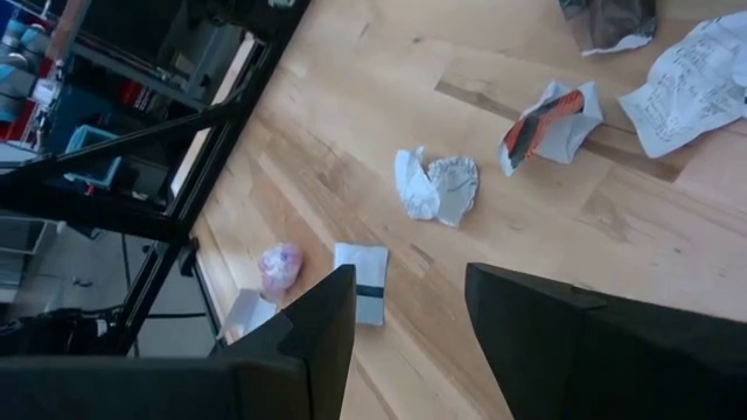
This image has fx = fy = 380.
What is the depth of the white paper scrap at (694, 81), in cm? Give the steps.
Real size ≈ 5.0 cm
Edge pixels: (676, 44), (718, 128)
Size in the image = sqrt((718 - 676)^2 + (128 - 44)^2) = 94 px
Depth = focal length * real size / size in the image = 380 * 5.0 / 94 = 20.2 cm
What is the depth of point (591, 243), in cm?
21.7
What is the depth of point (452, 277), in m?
0.273
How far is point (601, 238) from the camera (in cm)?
21.4
